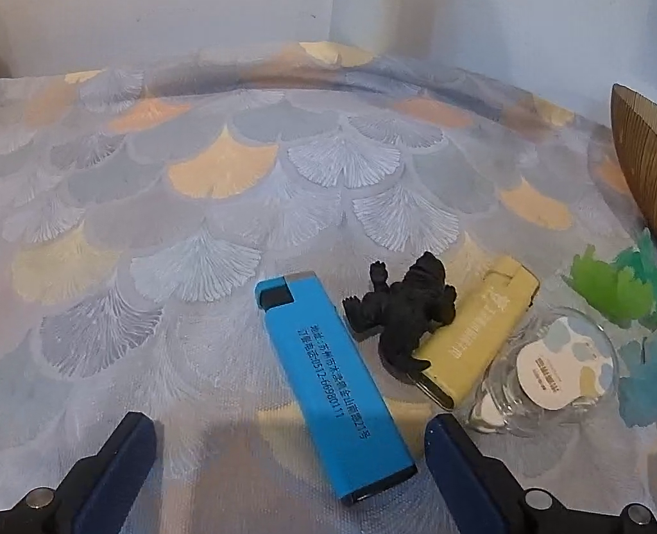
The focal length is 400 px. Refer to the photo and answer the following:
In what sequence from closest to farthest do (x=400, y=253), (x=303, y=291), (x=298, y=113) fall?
(x=303, y=291)
(x=400, y=253)
(x=298, y=113)

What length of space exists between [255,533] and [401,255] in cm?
12.3

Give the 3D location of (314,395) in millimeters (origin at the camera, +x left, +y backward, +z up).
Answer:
(4, -113, -38)

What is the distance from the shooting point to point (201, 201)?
0.178m

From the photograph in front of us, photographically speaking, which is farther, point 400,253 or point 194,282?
point 400,253

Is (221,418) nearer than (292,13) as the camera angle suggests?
Yes

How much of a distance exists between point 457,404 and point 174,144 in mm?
192

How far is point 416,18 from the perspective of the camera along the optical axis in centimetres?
29.2

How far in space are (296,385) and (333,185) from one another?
4.01 inches

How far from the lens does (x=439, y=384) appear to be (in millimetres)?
120

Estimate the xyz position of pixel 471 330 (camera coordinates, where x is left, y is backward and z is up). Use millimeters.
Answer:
(-52, -135, -22)

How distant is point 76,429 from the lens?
0.102 m

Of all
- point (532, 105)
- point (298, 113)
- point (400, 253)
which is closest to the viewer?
point (400, 253)

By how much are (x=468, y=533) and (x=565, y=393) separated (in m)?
0.069

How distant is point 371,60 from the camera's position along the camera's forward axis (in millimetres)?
232

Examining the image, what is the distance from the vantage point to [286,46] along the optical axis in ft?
0.751

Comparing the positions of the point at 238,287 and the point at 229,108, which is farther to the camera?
the point at 229,108

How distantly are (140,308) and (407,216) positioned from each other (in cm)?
12.3

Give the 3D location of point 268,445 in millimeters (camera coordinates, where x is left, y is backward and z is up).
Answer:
(18, -110, -54)

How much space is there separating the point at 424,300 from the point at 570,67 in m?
0.357

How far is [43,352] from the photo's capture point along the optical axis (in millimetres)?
118

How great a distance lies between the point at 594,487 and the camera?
0.107m

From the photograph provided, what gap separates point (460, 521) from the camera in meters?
0.079
